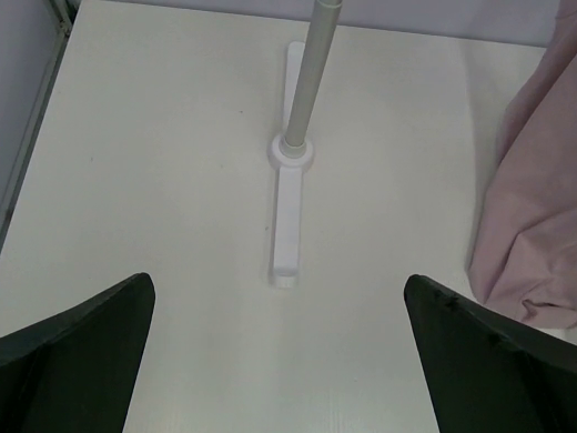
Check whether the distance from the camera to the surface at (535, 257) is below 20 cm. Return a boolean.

False

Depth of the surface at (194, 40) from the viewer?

Approximately 66.1 cm.

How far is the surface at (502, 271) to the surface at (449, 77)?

roughly 31.9 cm

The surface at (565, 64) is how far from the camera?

Roughly 48.9 cm.

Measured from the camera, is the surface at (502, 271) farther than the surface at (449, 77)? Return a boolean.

False

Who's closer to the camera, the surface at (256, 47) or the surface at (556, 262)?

The surface at (556, 262) is nearer the lens.

